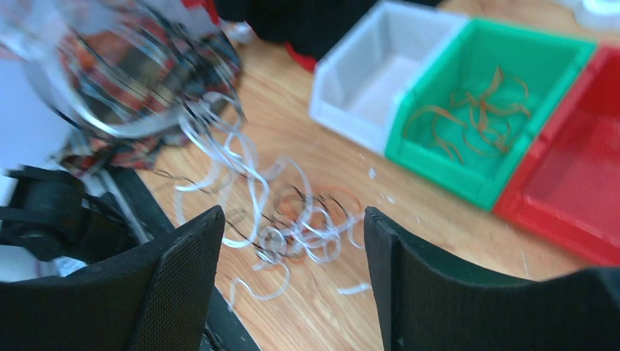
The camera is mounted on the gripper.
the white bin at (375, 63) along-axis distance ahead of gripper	0.34 m
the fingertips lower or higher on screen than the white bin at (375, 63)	lower
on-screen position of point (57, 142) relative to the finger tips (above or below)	above
